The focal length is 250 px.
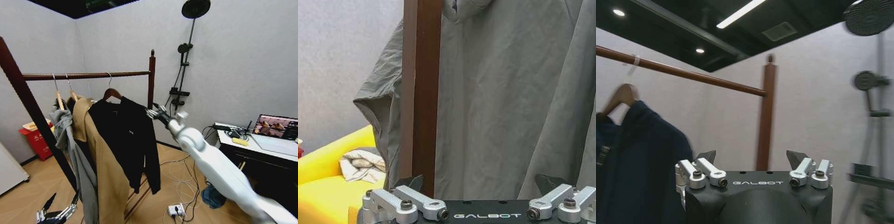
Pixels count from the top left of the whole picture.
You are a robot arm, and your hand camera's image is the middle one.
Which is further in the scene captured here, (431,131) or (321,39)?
(321,39)

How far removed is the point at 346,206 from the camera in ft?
4.117

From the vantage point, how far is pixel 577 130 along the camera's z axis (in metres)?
0.194

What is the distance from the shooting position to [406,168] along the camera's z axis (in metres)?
0.327

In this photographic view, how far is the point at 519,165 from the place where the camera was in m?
0.253

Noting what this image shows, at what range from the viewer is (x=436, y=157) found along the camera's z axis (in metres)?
0.350

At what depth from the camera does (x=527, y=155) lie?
0.249 meters

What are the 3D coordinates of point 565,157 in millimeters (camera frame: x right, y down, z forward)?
(99, 39, 196)

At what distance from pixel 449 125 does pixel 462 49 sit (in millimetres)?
109

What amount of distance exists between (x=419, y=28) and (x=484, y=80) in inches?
4.00

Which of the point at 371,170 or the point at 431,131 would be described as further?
the point at 371,170

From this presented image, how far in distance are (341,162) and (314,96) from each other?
21.65 inches

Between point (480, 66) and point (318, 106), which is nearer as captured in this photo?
point (480, 66)

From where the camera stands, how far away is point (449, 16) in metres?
0.321

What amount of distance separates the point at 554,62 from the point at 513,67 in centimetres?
4.4

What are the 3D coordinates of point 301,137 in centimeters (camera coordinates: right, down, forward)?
(-104.1, 18.9, 182.3)

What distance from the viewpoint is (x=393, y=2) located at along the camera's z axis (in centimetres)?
235.6
